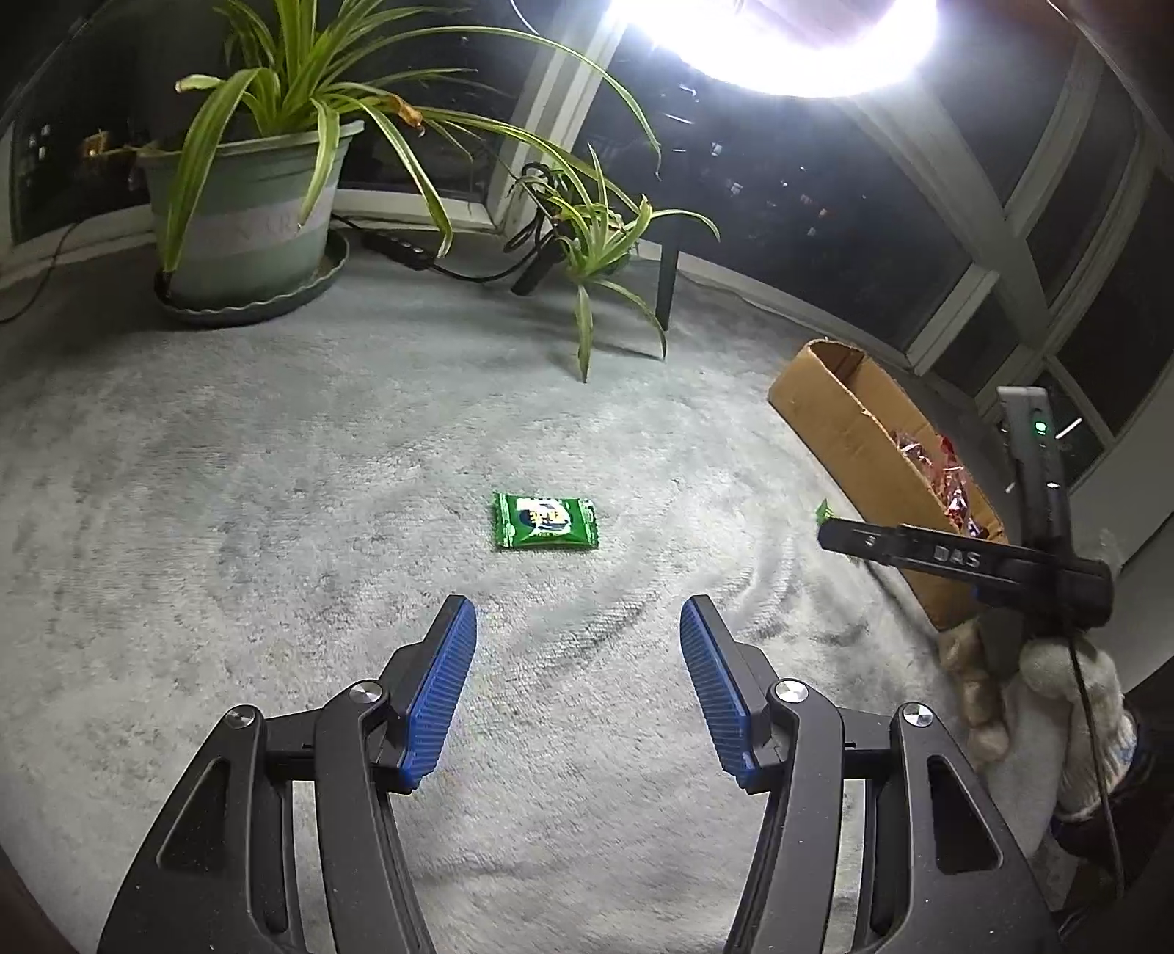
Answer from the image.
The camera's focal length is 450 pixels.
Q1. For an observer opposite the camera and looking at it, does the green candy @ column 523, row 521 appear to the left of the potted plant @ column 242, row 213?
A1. yes

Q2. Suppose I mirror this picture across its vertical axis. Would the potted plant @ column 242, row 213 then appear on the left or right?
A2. right

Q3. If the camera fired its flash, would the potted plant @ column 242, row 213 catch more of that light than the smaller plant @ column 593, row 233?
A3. yes

